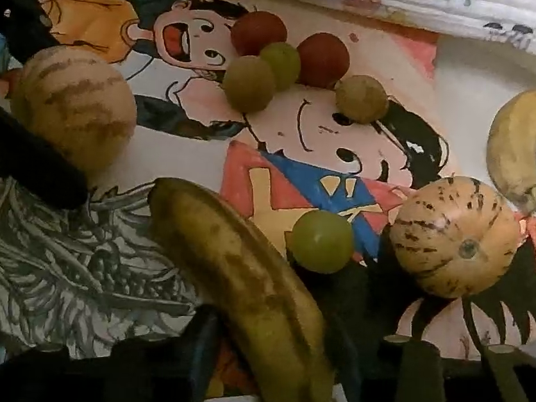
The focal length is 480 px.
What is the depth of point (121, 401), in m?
0.07
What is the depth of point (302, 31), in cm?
29.2
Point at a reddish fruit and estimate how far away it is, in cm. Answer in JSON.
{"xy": [322, 52], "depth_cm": 25.7}
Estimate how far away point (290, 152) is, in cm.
23.4
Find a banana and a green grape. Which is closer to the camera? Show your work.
Banana: pixel (518, 125), depth: about 26.9 cm
Green grape: pixel (322, 243), depth: about 18.7 cm
Comparison: 18.7 < 26.9
Answer: green grape
